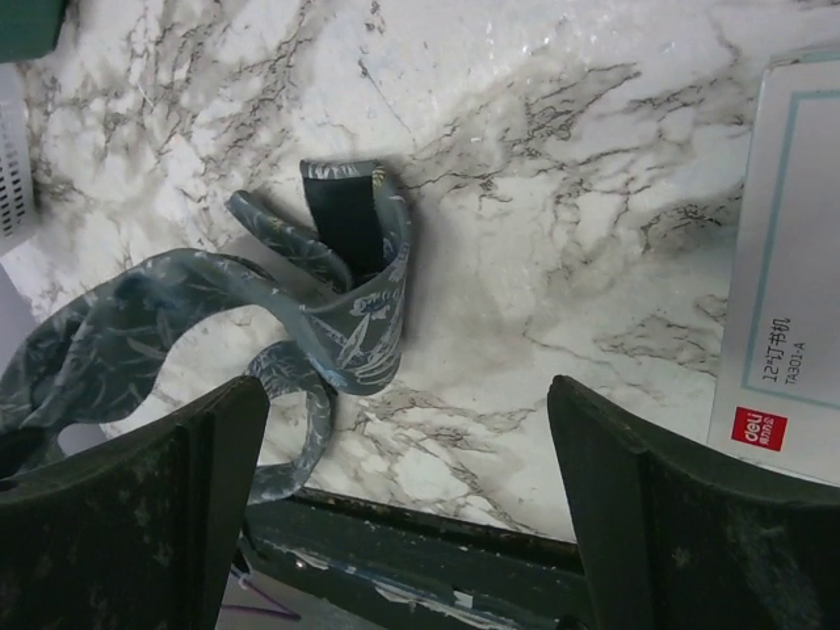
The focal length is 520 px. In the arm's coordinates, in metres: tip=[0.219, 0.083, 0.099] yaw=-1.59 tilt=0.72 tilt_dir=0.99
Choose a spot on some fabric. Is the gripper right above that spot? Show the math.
Fabric: pixel (88, 364)
Where the gripper would land: (537, 280)
Error right in the picture ≈ -0.218 m
Error up in the picture ≈ -0.070 m
Picture right, in the arm's axes = (cos(yaw), sin(yaw)) = (cos(-1.59), sin(-1.59)) = (-0.019, -1.000)
Picture up, in the arm's axes = (-sin(yaw), cos(yaw)) = (1.000, -0.019)
Move = error right · picture right + error up · picture up = -0.218 · (-0.019, -1.000) + (-0.070) · (1.000, -0.019) = (-0.066, 0.219) m
Goal = tip + move = (0.219, 0.083) + (-0.066, 0.219) = (0.153, 0.302) m
Distance to move = √((-0.066)² + 0.219²) = 0.229 m
Lined up (within 0.02 m)? 0.229 ≥ 0.02, so no
